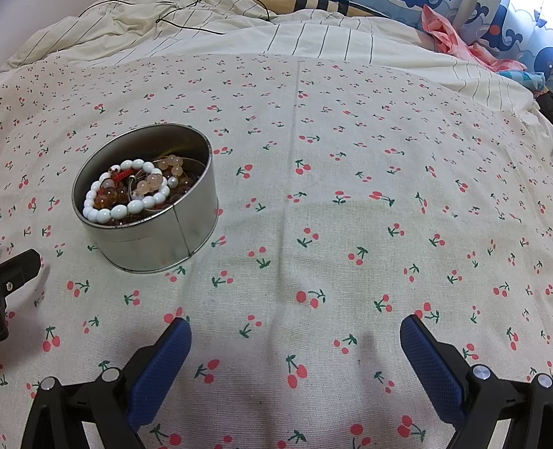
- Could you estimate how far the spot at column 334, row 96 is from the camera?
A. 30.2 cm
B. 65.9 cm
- A
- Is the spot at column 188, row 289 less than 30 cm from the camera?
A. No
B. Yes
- B
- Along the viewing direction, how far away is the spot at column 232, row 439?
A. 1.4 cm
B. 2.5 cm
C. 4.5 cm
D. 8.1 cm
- D
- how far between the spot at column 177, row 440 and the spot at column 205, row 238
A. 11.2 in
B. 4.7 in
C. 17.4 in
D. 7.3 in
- B
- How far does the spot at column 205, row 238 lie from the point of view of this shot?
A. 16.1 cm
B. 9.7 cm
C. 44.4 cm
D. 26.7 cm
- A
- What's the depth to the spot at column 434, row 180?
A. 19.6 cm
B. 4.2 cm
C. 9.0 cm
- A
